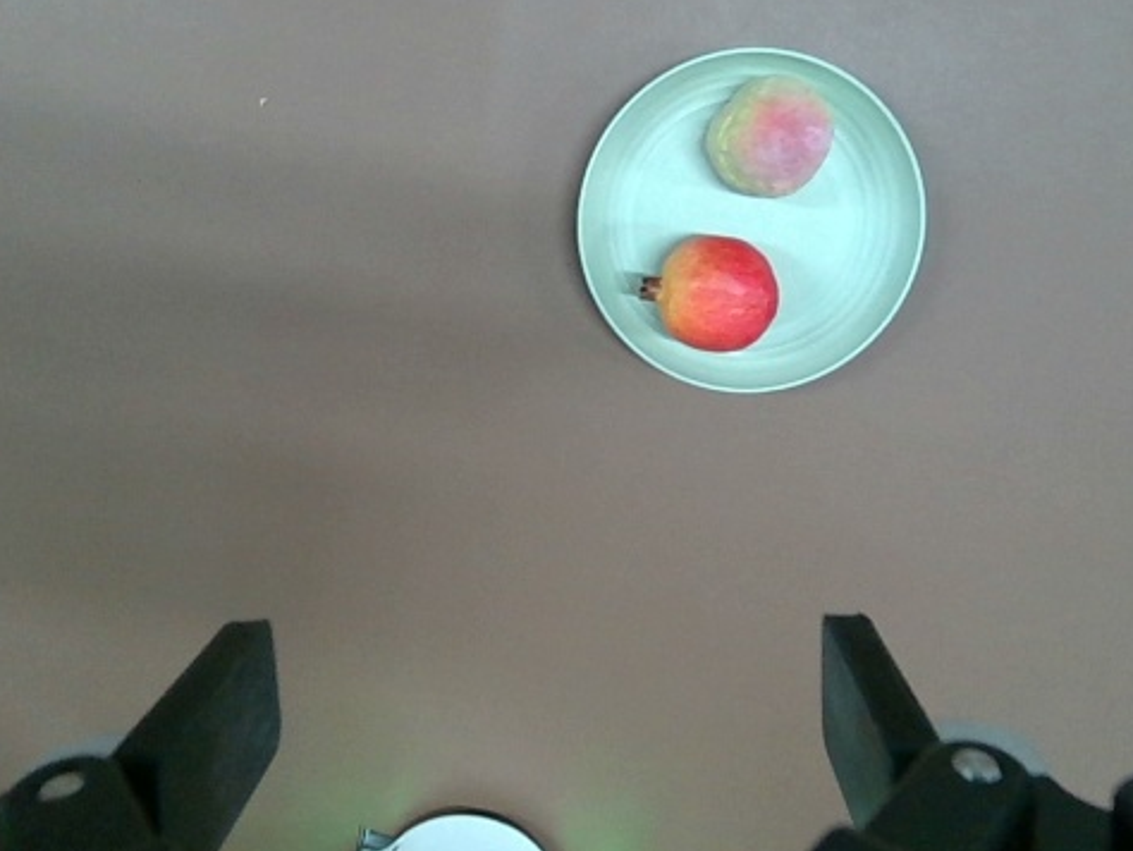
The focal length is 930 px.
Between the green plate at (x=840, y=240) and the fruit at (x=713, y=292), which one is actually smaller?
fruit

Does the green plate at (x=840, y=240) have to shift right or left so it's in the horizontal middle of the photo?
left

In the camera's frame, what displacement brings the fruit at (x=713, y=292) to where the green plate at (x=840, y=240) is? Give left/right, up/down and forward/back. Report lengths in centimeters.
9.1 right / 3.6 up / 5.3 forward

